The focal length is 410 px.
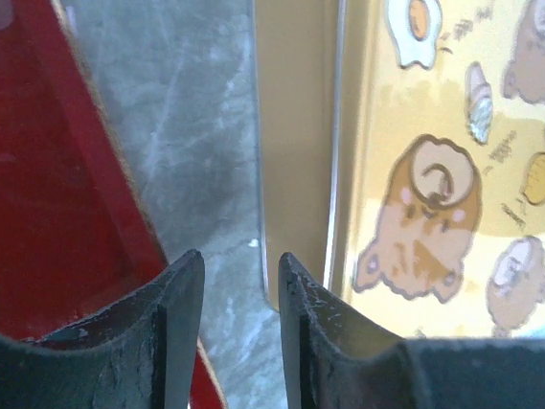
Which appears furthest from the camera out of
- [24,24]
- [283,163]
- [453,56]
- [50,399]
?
[283,163]

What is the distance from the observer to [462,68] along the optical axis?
168 mm

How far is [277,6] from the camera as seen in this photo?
16.6cm

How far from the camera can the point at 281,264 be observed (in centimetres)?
13.8

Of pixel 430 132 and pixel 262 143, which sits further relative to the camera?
pixel 262 143

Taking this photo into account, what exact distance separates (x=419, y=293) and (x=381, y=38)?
0.354ft

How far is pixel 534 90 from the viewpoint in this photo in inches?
8.37

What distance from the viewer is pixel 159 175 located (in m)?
0.166

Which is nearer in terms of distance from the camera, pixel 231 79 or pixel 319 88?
pixel 319 88

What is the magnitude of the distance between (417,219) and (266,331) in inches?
3.78

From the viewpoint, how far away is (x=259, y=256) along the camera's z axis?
0.665ft

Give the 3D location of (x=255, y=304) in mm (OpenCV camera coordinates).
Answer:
(-9, 50, 206)

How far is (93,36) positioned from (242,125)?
70 millimetres

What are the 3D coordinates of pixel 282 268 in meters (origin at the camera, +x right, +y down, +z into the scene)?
(0.003, 0.020, 0.128)

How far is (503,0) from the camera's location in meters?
0.175

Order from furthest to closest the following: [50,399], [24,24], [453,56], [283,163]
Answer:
[283,163]
[453,56]
[24,24]
[50,399]

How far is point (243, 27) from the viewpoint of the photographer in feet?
0.584

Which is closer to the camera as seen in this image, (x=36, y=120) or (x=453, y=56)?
(x=36, y=120)

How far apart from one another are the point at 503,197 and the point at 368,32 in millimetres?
129

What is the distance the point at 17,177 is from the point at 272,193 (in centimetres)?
10.5

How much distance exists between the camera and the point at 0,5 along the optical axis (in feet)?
0.407

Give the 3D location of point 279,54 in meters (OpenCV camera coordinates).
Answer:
(0.003, -0.062, 0.171)

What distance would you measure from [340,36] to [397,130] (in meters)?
0.039
